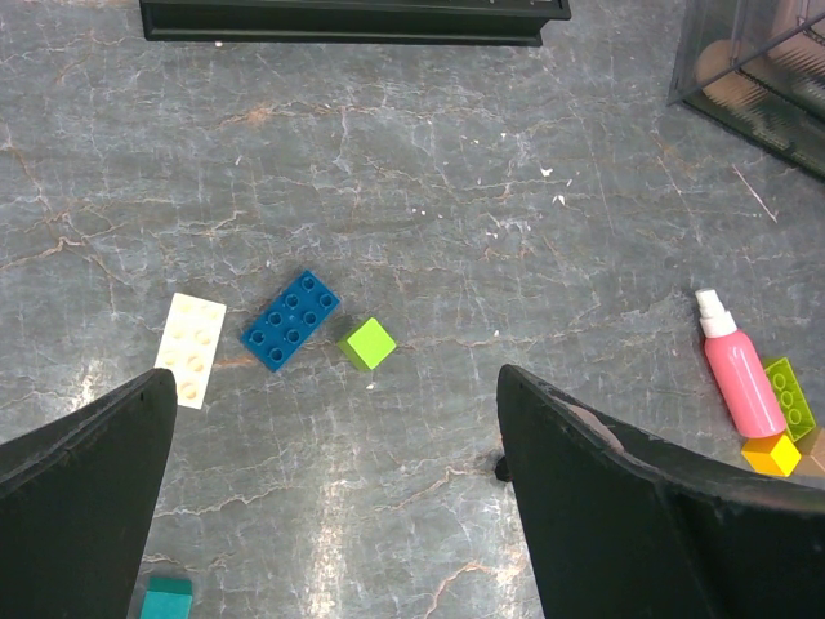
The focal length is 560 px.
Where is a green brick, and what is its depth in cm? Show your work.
Location: (777, 368)
Endpoints: (772, 360), (804, 435)
Apparent size = √((804 − 772)² + (435 − 360)²) = 82 px
Real size ≈ 6.6 cm
Depth = focal length × real size ÷ apparent size = 560 × 6.6 ÷ 82 = 45.1 cm
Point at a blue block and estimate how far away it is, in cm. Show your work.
Location: (307, 302)
Endpoints: (256, 355), (324, 286)
Apparent size = √((324 − 256)² + (355 − 286)²) = 97 px
Real size ≈ 6.2 cm
Depth = focal length × real size ÷ apparent size = 560 × 6.2 ÷ 97 = 35.8 cm
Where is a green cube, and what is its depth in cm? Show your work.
Location: (368, 344)
Endpoints: (351, 359), (385, 331)
Apparent size = √((385 − 351)² + (359 − 331)²) = 44 px
Real size ≈ 2.8 cm
Depth = focal length × real size ÷ apparent size = 560 × 2.8 ÷ 44 = 35.6 cm
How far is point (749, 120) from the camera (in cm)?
50.6
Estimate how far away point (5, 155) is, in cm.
32.9
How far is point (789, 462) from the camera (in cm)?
44.4
